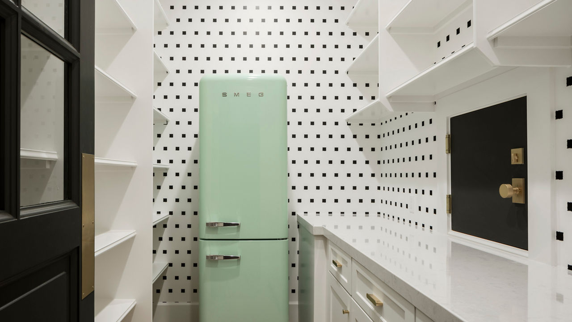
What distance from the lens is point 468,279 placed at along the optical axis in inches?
36.3

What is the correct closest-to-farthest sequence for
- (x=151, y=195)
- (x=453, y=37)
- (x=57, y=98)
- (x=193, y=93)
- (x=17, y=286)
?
1. (x=17, y=286)
2. (x=57, y=98)
3. (x=453, y=37)
4. (x=151, y=195)
5. (x=193, y=93)

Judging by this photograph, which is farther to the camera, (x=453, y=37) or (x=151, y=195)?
(x=151, y=195)

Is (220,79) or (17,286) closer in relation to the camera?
(17,286)

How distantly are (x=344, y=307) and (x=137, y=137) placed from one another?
1.49 metres

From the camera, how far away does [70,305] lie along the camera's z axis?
93 centimetres

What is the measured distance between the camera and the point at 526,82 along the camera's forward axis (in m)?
1.20

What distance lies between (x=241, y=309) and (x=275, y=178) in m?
0.83

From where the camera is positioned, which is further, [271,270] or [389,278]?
[271,270]

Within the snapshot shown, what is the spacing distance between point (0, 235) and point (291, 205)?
6.82 ft

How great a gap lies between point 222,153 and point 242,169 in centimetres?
16

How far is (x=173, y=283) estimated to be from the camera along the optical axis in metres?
2.56

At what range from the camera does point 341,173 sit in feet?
8.77

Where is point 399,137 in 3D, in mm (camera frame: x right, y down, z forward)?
(800, -165, 2322)

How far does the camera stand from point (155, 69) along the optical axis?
2.40 meters

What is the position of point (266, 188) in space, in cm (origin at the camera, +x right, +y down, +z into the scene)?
(-12, 18, 207)

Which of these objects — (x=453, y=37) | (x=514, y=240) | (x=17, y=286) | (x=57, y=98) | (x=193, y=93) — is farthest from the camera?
(x=193, y=93)

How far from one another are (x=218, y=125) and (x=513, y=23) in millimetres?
1587

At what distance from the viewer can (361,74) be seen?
2688 millimetres

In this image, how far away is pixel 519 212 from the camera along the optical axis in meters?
1.24

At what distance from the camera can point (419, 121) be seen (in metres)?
2.03

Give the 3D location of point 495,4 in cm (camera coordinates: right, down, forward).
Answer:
(60, -45, 95)

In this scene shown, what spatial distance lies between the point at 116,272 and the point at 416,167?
1940 millimetres
